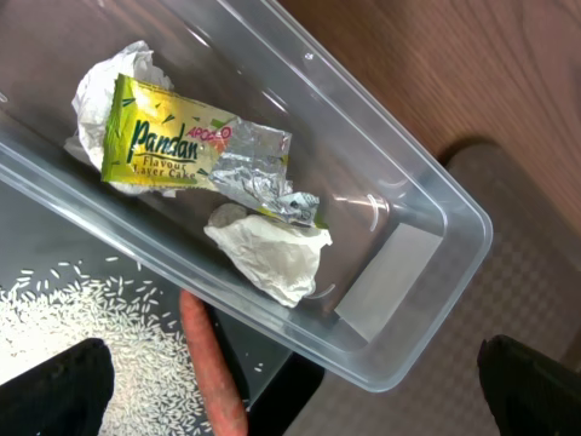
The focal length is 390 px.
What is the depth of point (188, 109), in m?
0.23
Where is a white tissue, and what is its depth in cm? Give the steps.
Pixel: (270, 247)
Edge pixels: (205, 230), (316, 271)
Size in pixels = sqrt((316 - 205)^2 + (271 - 230)^2) = 118 px
Real size ≈ 8.1 cm
Depth = focal length * real size / size in pixels = 390 * 8.1 / 118 = 26.8 cm
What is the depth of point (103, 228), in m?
0.19
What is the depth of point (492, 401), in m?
0.09
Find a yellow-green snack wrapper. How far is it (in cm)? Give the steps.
Pixel: (167, 132)
Edge pixels: (106, 126), (221, 151)
Size in pixels = sqrt((221 - 106)^2 + (151 - 126)^2) = 118 px
Real size ≈ 6.6 cm
Depth = focal length * real size / size in pixels = 390 * 6.6 / 118 = 21.8 cm
